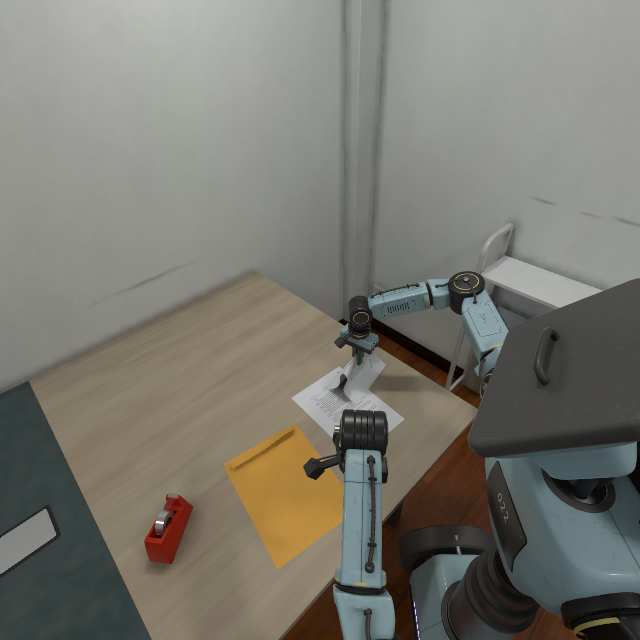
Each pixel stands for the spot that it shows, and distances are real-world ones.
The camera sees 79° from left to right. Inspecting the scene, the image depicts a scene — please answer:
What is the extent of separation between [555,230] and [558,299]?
0.290 m

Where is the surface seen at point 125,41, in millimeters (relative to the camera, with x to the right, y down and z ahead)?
(-569, -814, 1126)

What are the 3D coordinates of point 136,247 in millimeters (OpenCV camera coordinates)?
(-677, -267, 1419)

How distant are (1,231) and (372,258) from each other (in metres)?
1.759

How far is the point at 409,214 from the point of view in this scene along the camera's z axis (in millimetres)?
2002

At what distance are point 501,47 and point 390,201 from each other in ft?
2.648

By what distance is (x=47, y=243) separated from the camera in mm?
1217

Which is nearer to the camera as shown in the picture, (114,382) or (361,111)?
(114,382)

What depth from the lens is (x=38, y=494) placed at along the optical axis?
103.4 centimetres

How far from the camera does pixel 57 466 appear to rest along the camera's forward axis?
3.597 feet

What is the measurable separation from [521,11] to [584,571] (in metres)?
1.602

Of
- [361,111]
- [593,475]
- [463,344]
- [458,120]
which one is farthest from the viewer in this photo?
[463,344]

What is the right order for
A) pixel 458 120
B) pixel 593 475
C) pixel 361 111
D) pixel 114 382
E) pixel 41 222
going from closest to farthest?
pixel 593 475
pixel 41 222
pixel 114 382
pixel 458 120
pixel 361 111

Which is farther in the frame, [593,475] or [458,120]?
[458,120]

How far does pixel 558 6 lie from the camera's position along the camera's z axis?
121.4 centimetres

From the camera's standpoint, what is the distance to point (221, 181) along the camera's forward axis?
153.8cm

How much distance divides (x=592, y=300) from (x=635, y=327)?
0.380ft

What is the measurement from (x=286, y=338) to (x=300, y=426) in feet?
1.337

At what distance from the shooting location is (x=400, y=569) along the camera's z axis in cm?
152.8

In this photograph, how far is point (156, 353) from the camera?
4.738 ft

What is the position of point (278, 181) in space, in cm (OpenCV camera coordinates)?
(-18.7, -62.3, 173.2)

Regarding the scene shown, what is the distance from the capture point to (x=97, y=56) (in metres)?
1.097

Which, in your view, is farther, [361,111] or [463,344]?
[463,344]
